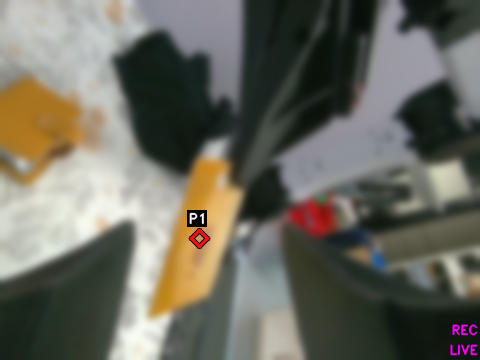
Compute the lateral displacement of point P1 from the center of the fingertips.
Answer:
5 millimeters left.
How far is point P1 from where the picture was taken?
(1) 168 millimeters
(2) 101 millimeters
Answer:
1
